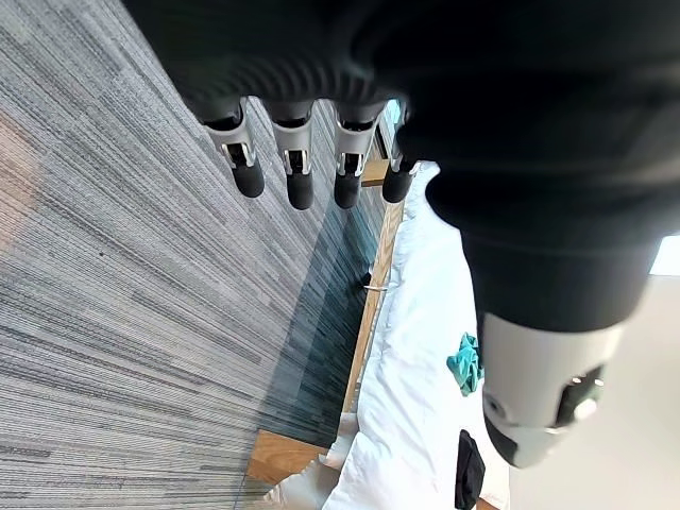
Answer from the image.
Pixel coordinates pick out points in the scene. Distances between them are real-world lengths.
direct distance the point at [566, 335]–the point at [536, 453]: 6.9cm
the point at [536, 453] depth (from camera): 12.3cm
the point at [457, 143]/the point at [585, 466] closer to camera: the point at [457, 143]
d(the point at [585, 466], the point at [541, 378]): 196.0cm
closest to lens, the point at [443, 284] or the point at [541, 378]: the point at [541, 378]
